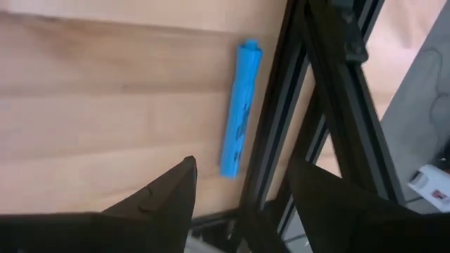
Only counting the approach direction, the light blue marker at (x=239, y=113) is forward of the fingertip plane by 0.082 m.
